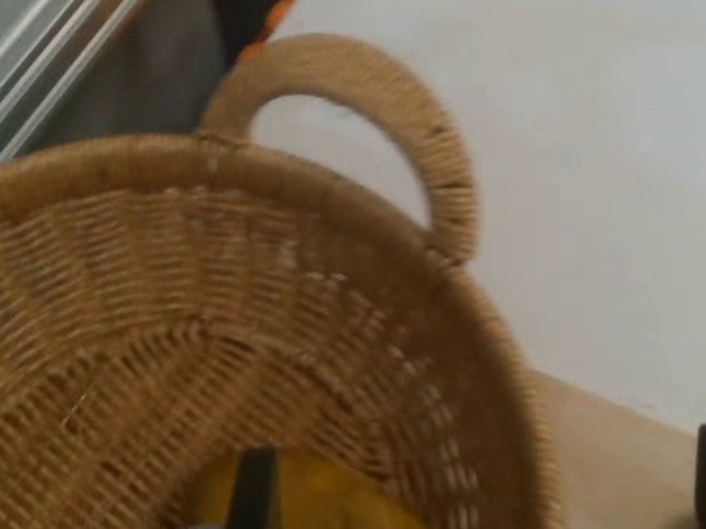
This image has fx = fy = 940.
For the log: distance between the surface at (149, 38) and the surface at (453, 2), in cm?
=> 37.9
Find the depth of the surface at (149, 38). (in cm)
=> 77.7
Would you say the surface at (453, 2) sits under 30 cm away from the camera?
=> no
